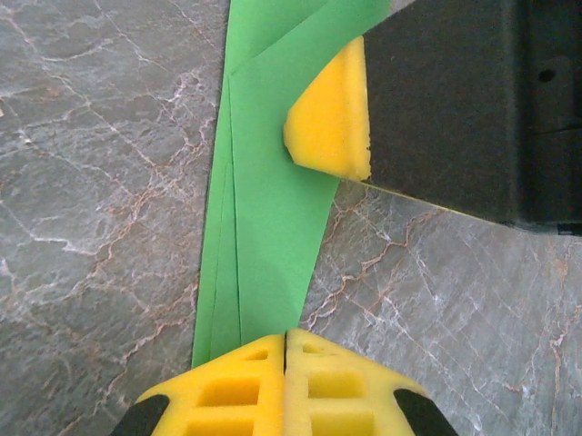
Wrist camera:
Prompt: How far does the folded strip seen at column 264, row 227 lie from the point of view of this shot? Give it in centimetres. Reply in plain English.
Response: Roughly 10.4 centimetres from the viewpoint.

Prompt: Distance between the surface at column 249, row 271 and the surface at column 157, row 121 please
Give it in centimetres. Reply in plain English.
Response: 4.9 centimetres

Prompt: Would you say the surface at column 371, row 204 is behind the surface at column 502, row 54, depth-wise, from the camera's view? (yes/no)
Response: yes

Prompt: Please compute the straight-line distance between the surface at column 165, row 183 and the folded strip seen at column 264, row 227. Give it in centimetres. Reply in plain English.
Response: About 3.0 centimetres, straight-line.

Prompt: Work out which of the surface at column 283, row 69 and the surface at column 165, row 183 is closer to the camera. Reply in plain English.
Response: The nearer one is the surface at column 165, row 183.

Prompt: need distance the surface at column 502, row 54 to the surface at column 371, row 204
Give it in centimetres. Reply in plain English.
Response: Straight line: 6.7 centimetres.

Prompt: Determine the distance from the surface at column 212, row 64 to the surface at column 283, row 69. Give it in centimetres. Reply in plain English.
Response: Close to 2.4 centimetres.

